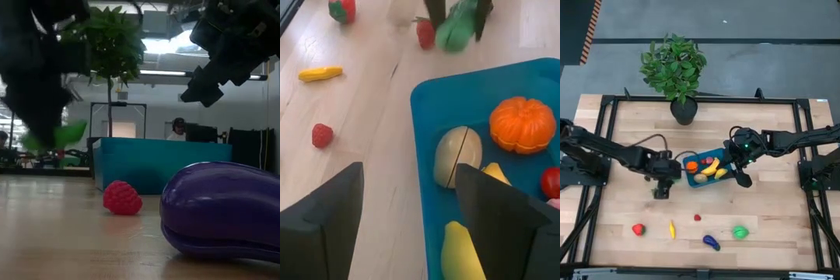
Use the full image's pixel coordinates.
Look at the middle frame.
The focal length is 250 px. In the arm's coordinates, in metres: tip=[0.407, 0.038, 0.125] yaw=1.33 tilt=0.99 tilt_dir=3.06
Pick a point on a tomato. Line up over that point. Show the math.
Tomato: at (557, 183)
Spot straight below the gripper: (434, 246)
Offset right in the picture ≈ 0.103 m
Offset up in the picture ≈ 0.040 m
Picture right, in the arm's axes = (cos(yaw), sin(yaw)) = (cos(1.33), sin(1.33)) = (0.238, 0.971)
Picture up, in the arm's axes = (-sin(yaw), cos(yaw)) = (-0.971, 0.238)
Move = offset right * picture right + offset up * picture up = 0.103 * (0.238, 0.971) + 0.040 * (-0.971, 0.238) = (-0.014, 0.110) m
New position = tip + move = (0.407, 0.038) + (-0.014, 0.110) = (0.393, 0.148) m
Distance to move = sqrt((-0.014)^2 + 0.110^2) = 0.111 m
Lined up before moving (within 0.02 m)? 0.111 >= 0.02, so no
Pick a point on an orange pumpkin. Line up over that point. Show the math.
Orange pumpkin: at (522, 124)
Spot straight below the gripper: (434, 246)
Offset right in the picture ≈ 0.085 m
Offset up in the picture ≈ 0.084 m
Picture right, in the arm's axes = (cos(yaw), sin(yaw)) = (cos(1.33), sin(1.33)) = (0.238, 0.971)
Picture up, in the arm's axes = (-sin(yaw), cos(yaw)) = (-0.971, 0.238)
Move = offset right * picture right + offset up * picture up = 0.085 * (0.238, 0.971) + 0.084 * (-0.971, 0.238) = (-0.061, 0.103) m
New position = tip + move = (0.407, 0.038) + (-0.061, 0.103) = (0.346, 0.141) m
Distance to move = sqrt((-0.061)^2 + 0.103^2) = 0.120 m
Lined up before moving (within 0.02 m)? 0.120 >= 0.02, so no
